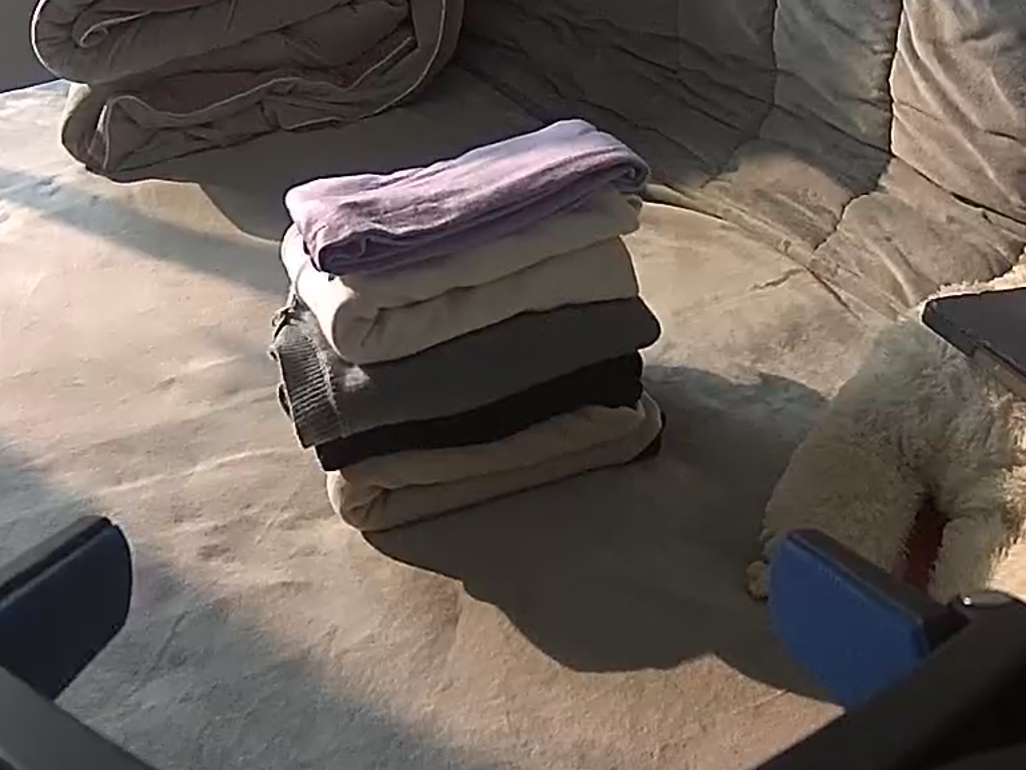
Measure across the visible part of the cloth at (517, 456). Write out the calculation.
Real span ≈ 19.3 cm
Opposite edges: (333, 506), (661, 419)
Span in the image = sqrt((661 - 333)^2 + (506 - 419)^2) = 339 px
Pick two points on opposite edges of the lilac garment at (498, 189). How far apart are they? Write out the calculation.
Real span ≈ 17.5 cm
Opposite edges: (301, 237), (637, 156)
Span in the image = sqrt((637 - 301)^2 + (237 - 156)^2) = 346 px
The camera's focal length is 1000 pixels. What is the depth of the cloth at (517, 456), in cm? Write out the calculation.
Distance from the camera = focal length * real span / span in the image = 1000 * 19.3 / 339 = 56.9 cm
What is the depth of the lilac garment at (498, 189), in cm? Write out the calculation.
Distance from the camera = focal length * real span / span in the image = 1000 * 17.5 / 346 = 50.6 cm
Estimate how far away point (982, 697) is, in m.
0.066
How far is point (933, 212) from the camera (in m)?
0.632
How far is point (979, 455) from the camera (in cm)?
42.8
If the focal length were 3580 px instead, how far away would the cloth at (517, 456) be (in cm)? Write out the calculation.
Distance from the camera = focal length * real span / span in the image = 3580 * 19.3 / 339 = 203.8 cm
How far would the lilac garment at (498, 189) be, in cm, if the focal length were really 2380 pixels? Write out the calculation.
Distance from the camera = focal length * real span / span in the image = 2380 * 17.5 / 346 = 120.4 cm
